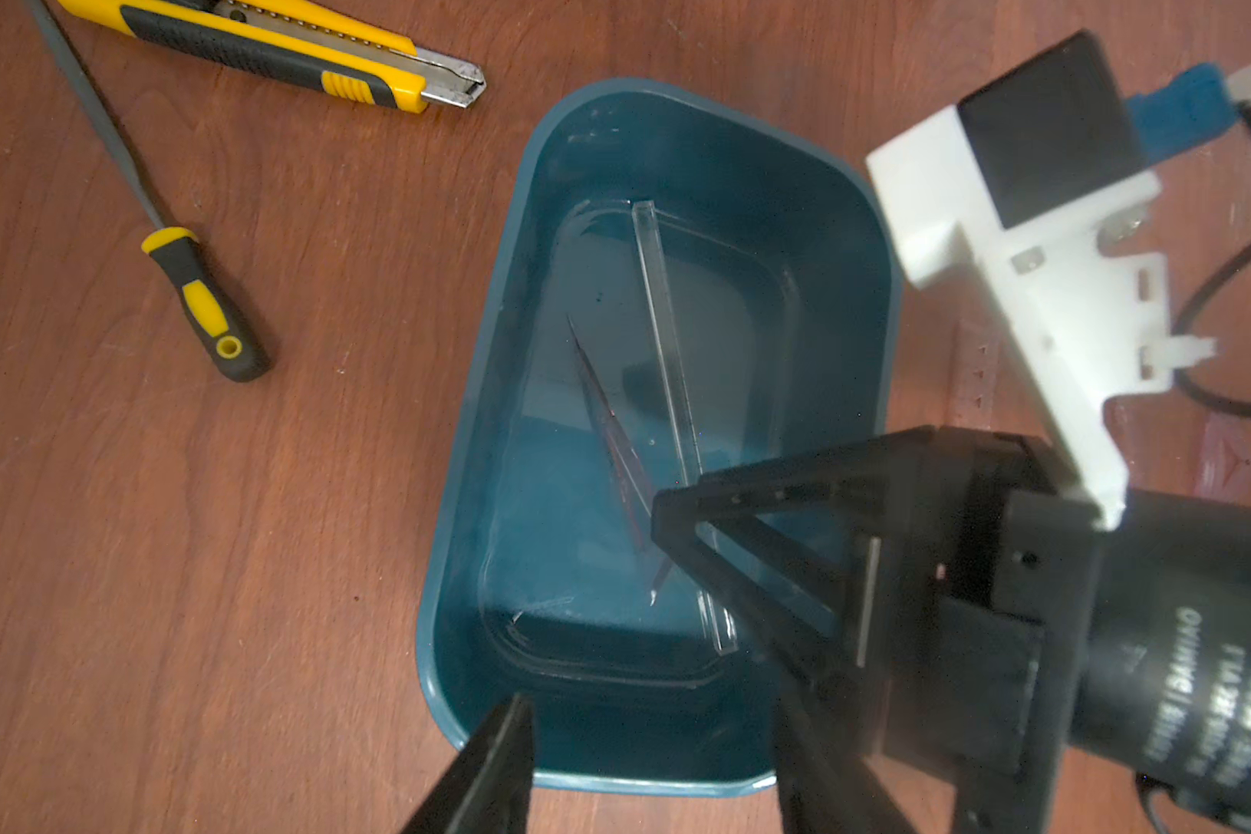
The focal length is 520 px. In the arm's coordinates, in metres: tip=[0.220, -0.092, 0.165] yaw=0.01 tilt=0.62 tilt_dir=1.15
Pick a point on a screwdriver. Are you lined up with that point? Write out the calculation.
Screwdriver: at (204, 311)
Going straight down, the gripper lands at: (569, 554)
Gap right in the picture ≈ -0.144 m
Gap up in the picture ≈ 0.098 m
Picture right, in the arm's axes = (cos(yaw), sin(yaw)) = (cos(0.01), sin(0.01)) = (1.000, 0.010)
Picture up, in the arm's axes = (-sin(yaw), cos(yaw)) = (-0.010, 1.000)
Move = gap right × picture right + gap up × picture up = -0.144 × (1.000, 0.010) + 0.098 × (-0.010, 1.000) = (-0.145, 0.097) m
Target = tip + move = (0.220, -0.092) + (-0.145, 0.097) = (0.075, 0.005) m
Distance to move = √((-0.145)² + 0.097²) = 0.174 m
Lined up (within 0.02 m)? 0.174 ≥ 0.02, so no
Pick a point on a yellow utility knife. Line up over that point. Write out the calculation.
Yellow utility knife: at (252, 31)
Going straight down, the gripper lands at: (569, 554)
Gap right in the picture ≈ -0.131 m
Gap up in the picture ≈ 0.207 m
Picture right, in the arm's axes = (cos(yaw), sin(yaw)) = (cos(0.01), sin(0.01)) = (1.000, 0.010)
Picture up, in the arm's axes = (-sin(yaw), cos(yaw)) = (-0.010, 1.000)
Move = gap right × picture right + gap up × picture up = -0.131 × (1.000, 0.010) + 0.207 × (-0.010, 1.000) = (-0.133, 0.206) m
Target = tip + move = (0.220, -0.092) + (-0.133, 0.206) = (0.087, 0.114) m
Distance to move = √((-0.133)² + 0.206²) = 0.245 m
Lined up already (within 0.02 m)? 0.245 ≥ 0.02, so no
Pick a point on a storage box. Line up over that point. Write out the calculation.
Storage box: at (474, 389)
Going straight down, the gripper lands at: (569, 554)
Gap right in the picture ≈ -0.039 m
Gap up in the picture ≈ 0.065 m
Picture right, in the arm's axes = (cos(yaw), sin(yaw)) = (cos(0.01), sin(0.01)) = (1.000, 0.010)
Picture up, in the arm's axes = (-sin(yaw), cos(yaw)) = (-0.010, 1.000)
Move = gap right × picture right + gap up × picture up = -0.039 × (1.000, 0.010) + 0.065 × (-0.010, 1.000) = (-0.040, 0.065) m
Target = tip + move = (0.220, -0.092) + (-0.040, 0.065) = (0.180, -0.027) m
Distance to move = √((-0.040)² + 0.065²) = 0.076 m
Lined up already (within 0.02 m)? 0.076 ≥ 0.02, so no
